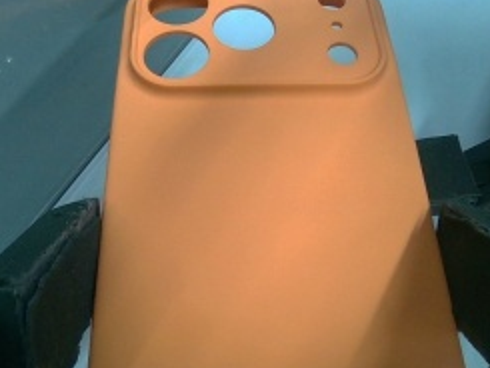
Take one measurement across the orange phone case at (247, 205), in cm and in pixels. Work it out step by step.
Real size ≈ 7.1 cm
Endpoints: (107, 205), (427, 205)
Size in pixels = 427 − 107 = 320 px
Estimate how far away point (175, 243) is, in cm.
9.2
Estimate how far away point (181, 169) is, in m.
0.098
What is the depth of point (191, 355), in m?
0.084
